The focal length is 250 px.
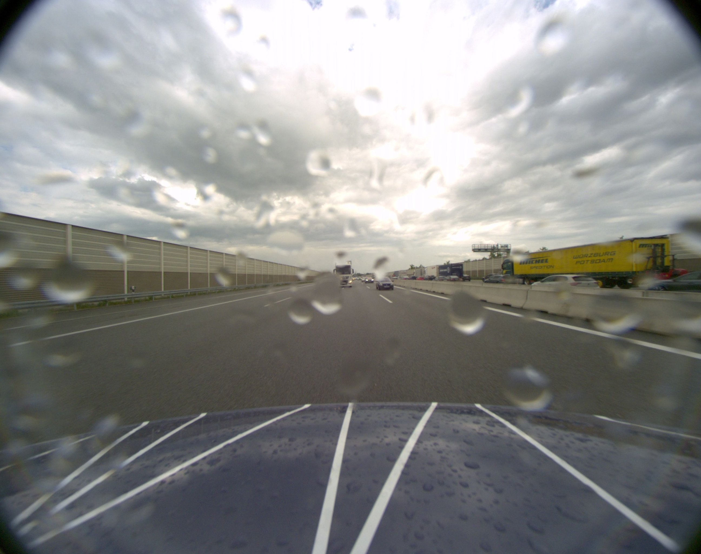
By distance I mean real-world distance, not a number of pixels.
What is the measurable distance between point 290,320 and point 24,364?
6.47m

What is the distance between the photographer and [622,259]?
1916 centimetres

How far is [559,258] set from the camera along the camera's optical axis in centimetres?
2495

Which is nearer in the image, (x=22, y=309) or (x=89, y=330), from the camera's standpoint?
(x=89, y=330)

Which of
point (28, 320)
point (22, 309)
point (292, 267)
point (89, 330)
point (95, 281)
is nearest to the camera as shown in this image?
point (89, 330)

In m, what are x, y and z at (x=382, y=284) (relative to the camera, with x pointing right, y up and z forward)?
(3.58, -0.57, 29.28)

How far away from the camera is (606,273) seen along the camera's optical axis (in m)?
20.3

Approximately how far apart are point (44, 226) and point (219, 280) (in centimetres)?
2010

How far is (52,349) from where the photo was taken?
6493 mm

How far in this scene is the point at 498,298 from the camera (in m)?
12.1

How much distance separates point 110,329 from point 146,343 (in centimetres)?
394

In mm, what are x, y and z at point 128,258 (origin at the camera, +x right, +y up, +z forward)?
(-19120, 1822, 21025)

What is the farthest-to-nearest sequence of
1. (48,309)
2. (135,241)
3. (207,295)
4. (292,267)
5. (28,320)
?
(292,267) → (207,295) → (135,241) → (48,309) → (28,320)

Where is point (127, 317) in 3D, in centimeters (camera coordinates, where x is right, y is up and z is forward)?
(-1094, -184, 1199)

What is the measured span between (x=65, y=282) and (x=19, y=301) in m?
2.47

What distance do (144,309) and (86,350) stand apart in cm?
1127

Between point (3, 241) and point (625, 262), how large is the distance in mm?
40620

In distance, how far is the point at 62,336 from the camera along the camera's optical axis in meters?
8.04

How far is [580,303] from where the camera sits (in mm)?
7653

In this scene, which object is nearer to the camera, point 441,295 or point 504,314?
point 504,314

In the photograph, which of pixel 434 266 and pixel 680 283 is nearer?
pixel 680 283

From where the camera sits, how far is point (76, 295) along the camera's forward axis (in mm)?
16960

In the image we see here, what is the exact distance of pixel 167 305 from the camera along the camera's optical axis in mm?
17406
